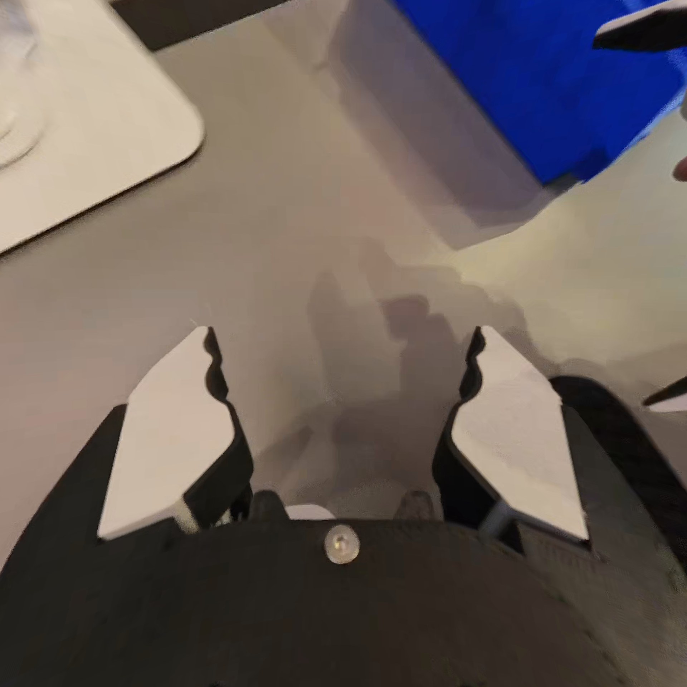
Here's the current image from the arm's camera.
* **viewer distance to the blue box at (539, 85):** 0.221 metres.
* **the bare grey table at (260, 241) z-depth:** 0.199 metres.
* **depth to the surface at (331, 485):** 0.182 metres.
* **direct distance the bare grey table at (260, 241)–the blue box at (539, 85):** 0.245 metres.
* **the surface at (387, 39) observed depth:** 0.257 metres.
